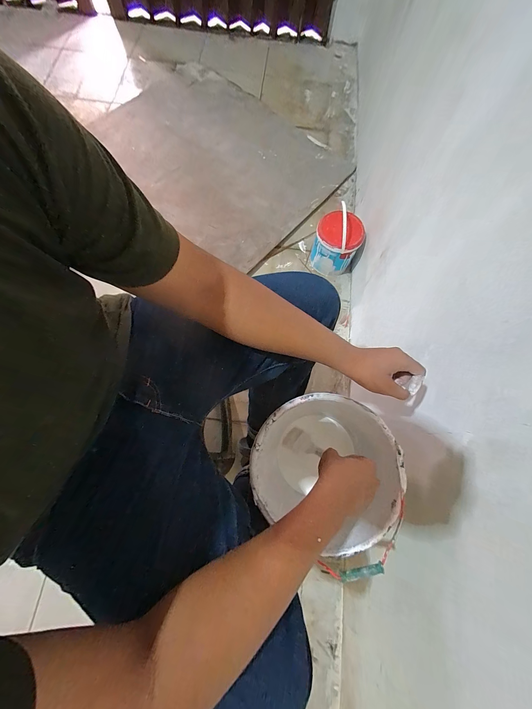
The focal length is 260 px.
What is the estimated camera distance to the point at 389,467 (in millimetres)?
571

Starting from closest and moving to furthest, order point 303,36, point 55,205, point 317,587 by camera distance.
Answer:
point 55,205, point 317,587, point 303,36

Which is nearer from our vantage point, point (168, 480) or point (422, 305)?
point (168, 480)

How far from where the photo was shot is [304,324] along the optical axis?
15.99 inches

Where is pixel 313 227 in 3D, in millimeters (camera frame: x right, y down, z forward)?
(217, -577, 1187)

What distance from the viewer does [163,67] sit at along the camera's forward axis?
1430 mm

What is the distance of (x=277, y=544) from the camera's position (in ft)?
0.982

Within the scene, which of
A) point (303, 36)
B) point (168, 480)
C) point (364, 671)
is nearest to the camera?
point (168, 480)

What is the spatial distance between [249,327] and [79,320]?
0.725ft

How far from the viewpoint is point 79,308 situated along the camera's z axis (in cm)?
32.9

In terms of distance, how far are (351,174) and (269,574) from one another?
5.006 ft

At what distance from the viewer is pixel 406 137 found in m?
1.141

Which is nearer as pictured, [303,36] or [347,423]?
[347,423]

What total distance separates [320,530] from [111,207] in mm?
408

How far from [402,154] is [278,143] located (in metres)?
0.578

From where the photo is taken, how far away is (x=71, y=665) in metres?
0.203

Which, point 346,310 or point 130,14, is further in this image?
point 130,14

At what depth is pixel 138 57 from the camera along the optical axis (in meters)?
1.454

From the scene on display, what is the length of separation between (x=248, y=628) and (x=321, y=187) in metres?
1.486

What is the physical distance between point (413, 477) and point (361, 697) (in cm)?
60.1

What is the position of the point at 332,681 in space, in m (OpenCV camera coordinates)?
(0.188, 0.931, 0.744)

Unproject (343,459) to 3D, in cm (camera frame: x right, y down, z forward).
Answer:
(11.7, 16.0, 39.7)

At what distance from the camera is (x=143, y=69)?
57.04 inches
